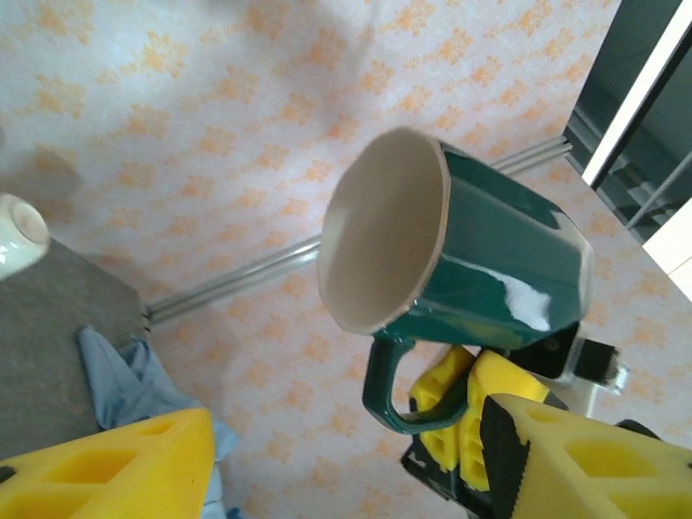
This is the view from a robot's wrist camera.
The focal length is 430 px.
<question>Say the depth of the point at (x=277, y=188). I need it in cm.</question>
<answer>Approximately 72.9 centimeters.</answer>
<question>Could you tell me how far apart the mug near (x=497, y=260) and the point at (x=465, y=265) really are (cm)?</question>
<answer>About 1.6 centimeters.</answer>
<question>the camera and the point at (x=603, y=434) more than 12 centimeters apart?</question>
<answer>No.</answer>
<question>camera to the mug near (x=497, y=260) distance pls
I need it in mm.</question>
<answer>Its depth is about 152 millimeters.</answer>
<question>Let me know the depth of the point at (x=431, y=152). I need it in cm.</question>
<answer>That's 15.3 centimeters.</answer>
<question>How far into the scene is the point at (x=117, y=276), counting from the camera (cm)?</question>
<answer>76.7 centimeters.</answer>
